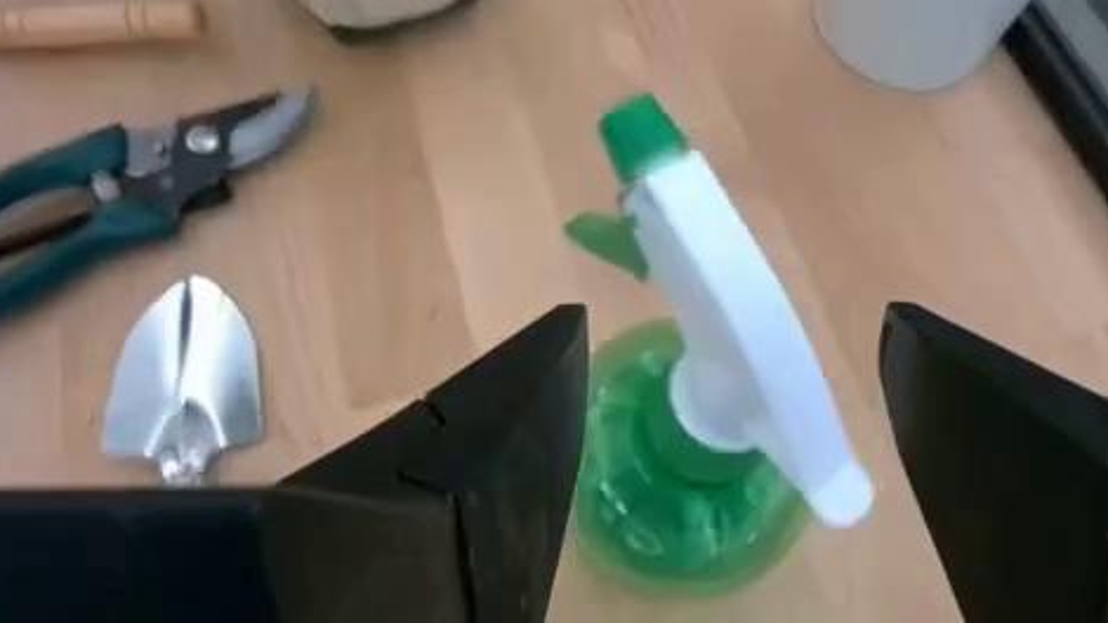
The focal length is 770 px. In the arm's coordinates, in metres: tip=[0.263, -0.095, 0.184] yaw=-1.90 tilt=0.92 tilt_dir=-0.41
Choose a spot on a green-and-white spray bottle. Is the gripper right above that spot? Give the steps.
Green-and-white spray bottle: pixel (661, 477)
Where the gripper would land: (648, 504)
Gap right in the picture ≈ 0.003 m
Gap up in the picture ≈ 0.006 m
Picture right, in the arm's axes = (cos(yaw), sin(yaw)) = (cos(-1.90), sin(-1.90)) = (-0.323, -0.946)
Picture up, in the arm's axes = (-sin(yaw), cos(yaw)) = (0.946, -0.323)
Move = gap right × picture right + gap up × picture up = 0.003 × (-0.323, -0.946) + 0.006 × (0.946, -0.323) = (0.005, -0.005) m
Goal = tip + move = (0.263, -0.095) + (0.005, -0.005) = (0.268, -0.100) m
Length of the move = √(0.005² + (-0.005)²) = 0.007 m
Lined up (within 0.02 m)? 0.007 < 0.02, so yes
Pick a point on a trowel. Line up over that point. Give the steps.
Trowel: pixel (185, 397)
Where the gripper would land: (648, 504)
Gap right in the picture ≈ -0.157 m
Gap up in the picture ≈ 0.040 m
Picture right, in the arm's axes = (cos(yaw), sin(yaw)) = (cos(-1.90), sin(-1.90)) = (-0.323, -0.946)
Picture up, in the arm's axes = (-sin(yaw), cos(yaw)) = (0.946, -0.323)
Move = gap right × picture right + gap up × picture up = -0.157 × (-0.323, -0.946) + 0.040 × (0.946, -0.323) = (0.089, 0.136) m
Goal = tip + move = (0.263, -0.095) + (0.089, 0.136) = (0.352, 0.041) m
Length of the move = √(0.089² + 0.136²) = 0.163 m
Already lined up (within 0.02 m)? 0.163 ≥ 0.02, so no
